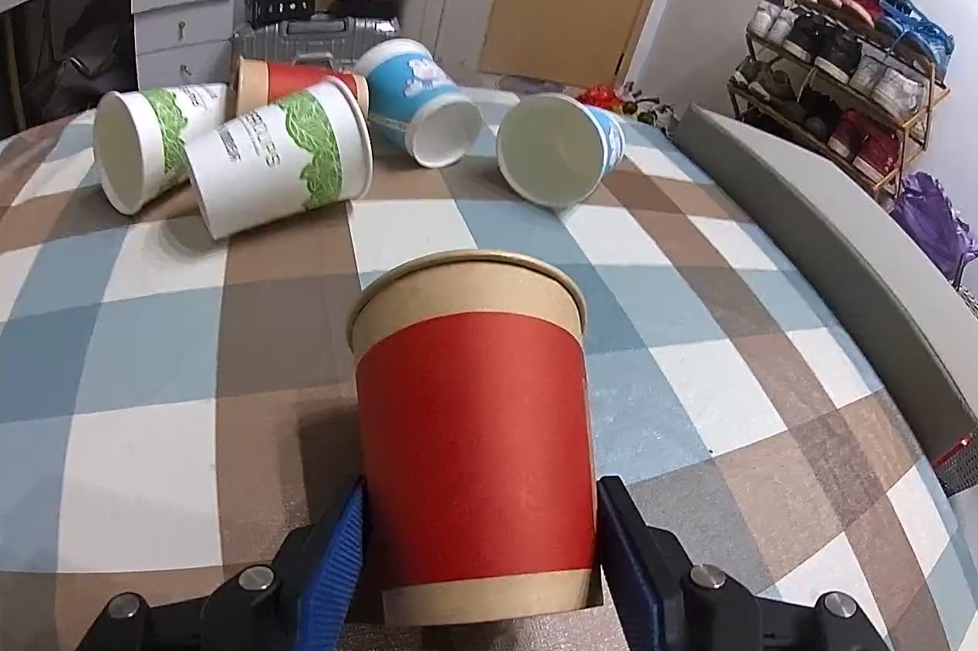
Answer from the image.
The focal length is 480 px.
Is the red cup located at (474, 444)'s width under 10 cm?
yes
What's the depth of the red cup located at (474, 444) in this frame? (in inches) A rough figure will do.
4 in from the camera.
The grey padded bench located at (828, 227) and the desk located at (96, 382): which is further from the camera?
My answer is the grey padded bench.
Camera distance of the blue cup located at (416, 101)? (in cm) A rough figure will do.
28 cm.
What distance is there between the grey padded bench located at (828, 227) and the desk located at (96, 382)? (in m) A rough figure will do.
The distance is about 0.51 m.
